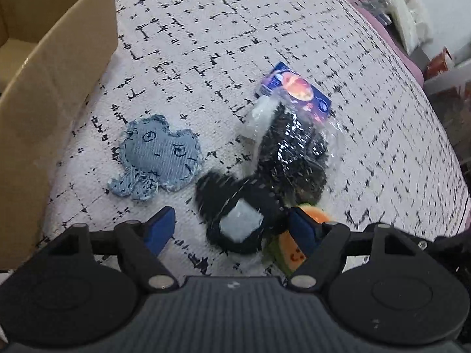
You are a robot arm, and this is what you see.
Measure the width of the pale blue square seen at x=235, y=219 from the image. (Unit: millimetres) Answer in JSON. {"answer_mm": 24}
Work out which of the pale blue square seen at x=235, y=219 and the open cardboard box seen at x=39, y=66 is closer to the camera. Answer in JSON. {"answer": "open cardboard box"}
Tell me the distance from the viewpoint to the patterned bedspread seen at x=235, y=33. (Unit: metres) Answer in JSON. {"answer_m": 0.255}
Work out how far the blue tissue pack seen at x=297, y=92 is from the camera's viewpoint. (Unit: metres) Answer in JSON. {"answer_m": 0.220}
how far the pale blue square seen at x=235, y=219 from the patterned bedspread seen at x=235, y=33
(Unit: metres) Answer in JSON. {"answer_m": 0.210}
